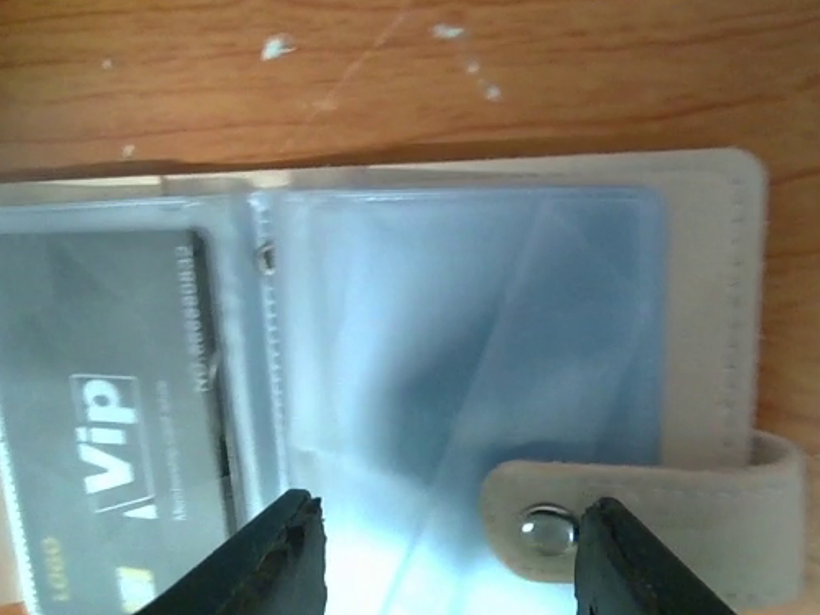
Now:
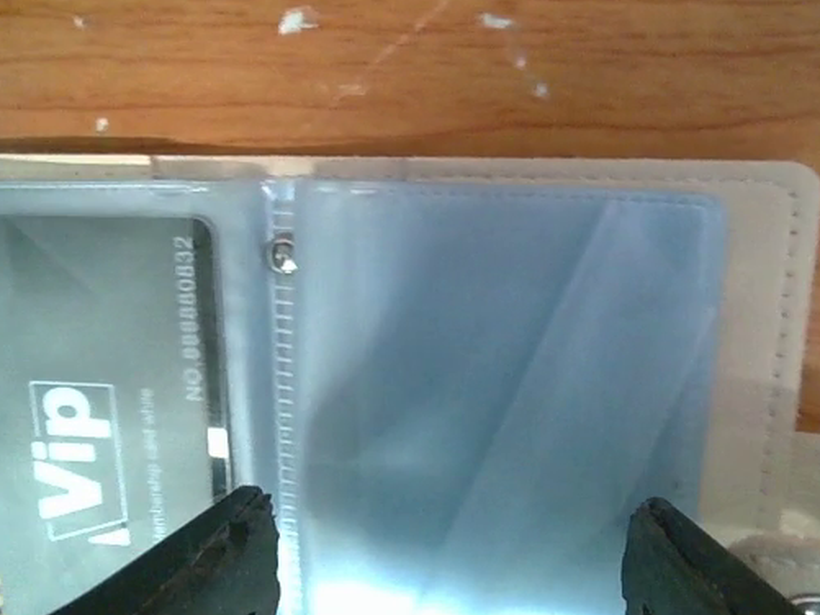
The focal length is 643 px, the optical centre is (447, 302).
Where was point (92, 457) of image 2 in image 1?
[123, 440]
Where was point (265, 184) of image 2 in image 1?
[253, 196]
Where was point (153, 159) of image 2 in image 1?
[162, 179]
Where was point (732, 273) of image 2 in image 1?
[680, 265]
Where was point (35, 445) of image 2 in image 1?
[78, 430]
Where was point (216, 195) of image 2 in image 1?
[210, 208]
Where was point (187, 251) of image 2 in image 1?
[188, 258]
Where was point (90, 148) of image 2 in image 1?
[118, 171]
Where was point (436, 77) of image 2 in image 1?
[396, 88]
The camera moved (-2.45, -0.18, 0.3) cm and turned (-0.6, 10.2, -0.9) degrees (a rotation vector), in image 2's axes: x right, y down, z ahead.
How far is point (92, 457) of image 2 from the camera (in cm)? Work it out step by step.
In image 1: (123, 440)
Lens distortion: small
Corrected for the turn = (123, 440) rotated by (0.6, -10.2, 0.9) degrees = (-38, 442)
Disparity in x = -38 - 92 = -130 px
Pixels from centre = -38 - 447 = -485 px
Depth = (focal length * move right - pixels from centre * move ahead) / disparity = (643 * (-2.45) - (-485) * 0.3) / (-130) = (-1575.35 - (-145.5)) / (-130) = -1429.85 / (-130) = 11.0 cm
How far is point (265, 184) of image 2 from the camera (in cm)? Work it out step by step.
In image 1: (253, 196)
Lens distortion: small
Corrected for the turn = (253, 196) rotated by (0.6, -10.2, 0.9) degrees = (121, 177)
Disparity in x = 121 - 265 = -144 px
Pixels from centre = 121 - 447 = -326 px
Depth = (focal length * move right - pixels from centre * move ahead) / disparity = (643 * (-2.45) - (-326) * 0.3) / (-144) = (-1575.35 - (-97.8)) / (-144) = -1477.55 / (-144) = 10.3 cm
